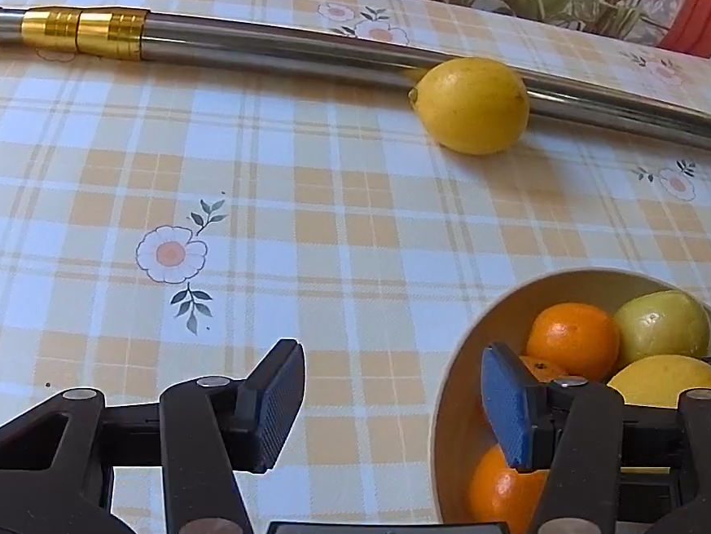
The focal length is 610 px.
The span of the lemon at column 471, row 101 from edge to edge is 5.7 cm.
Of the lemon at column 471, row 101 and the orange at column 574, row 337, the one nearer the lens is the orange.
